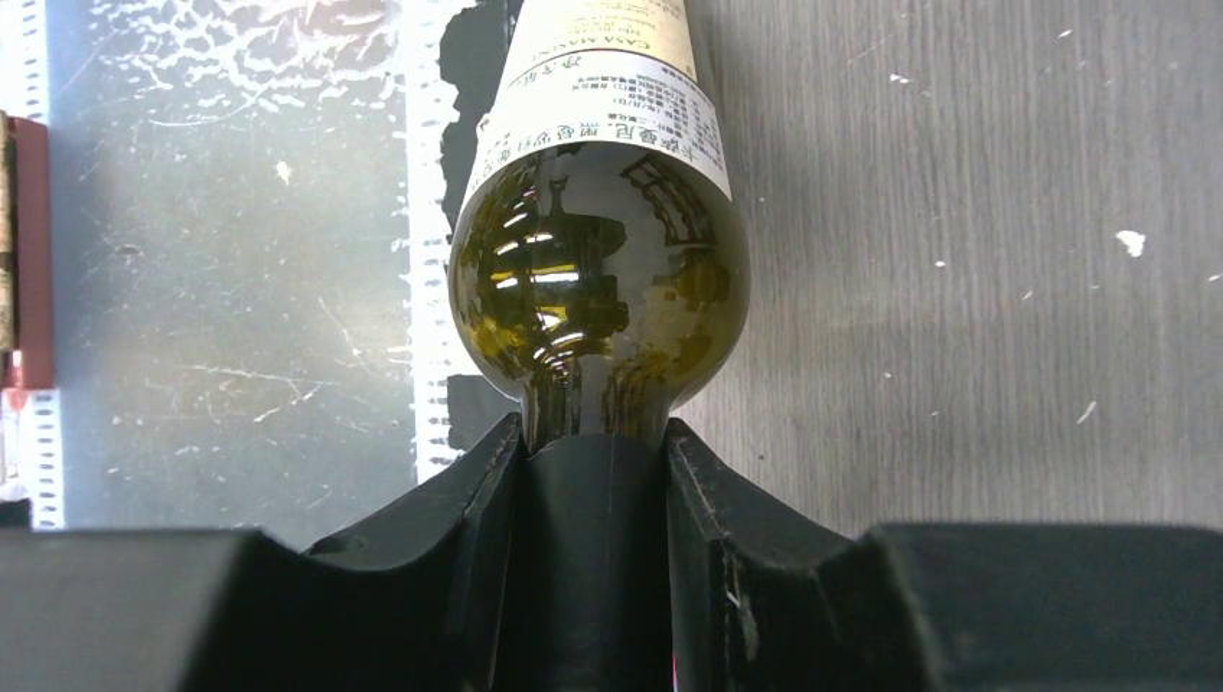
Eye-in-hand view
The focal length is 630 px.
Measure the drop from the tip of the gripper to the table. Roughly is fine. The fingertips are 6 in off the table.
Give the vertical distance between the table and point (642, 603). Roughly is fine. Measured up from the table, point (642, 603) is at 7 in.
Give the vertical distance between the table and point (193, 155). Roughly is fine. Point (193, 155) is 0 in above the table.
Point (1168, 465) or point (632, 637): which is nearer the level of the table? The one that's lower is point (1168, 465).
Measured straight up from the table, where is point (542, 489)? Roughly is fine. Point (542, 489) is 7 in above the table.
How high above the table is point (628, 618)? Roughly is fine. Point (628, 618) is 7 in above the table.
